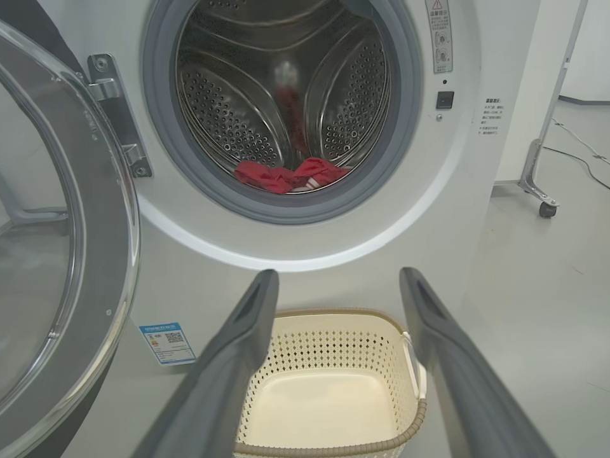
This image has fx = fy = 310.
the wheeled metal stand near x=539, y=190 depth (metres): 0.97
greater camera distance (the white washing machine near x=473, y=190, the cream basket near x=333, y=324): cream basket
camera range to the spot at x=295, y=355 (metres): 0.53
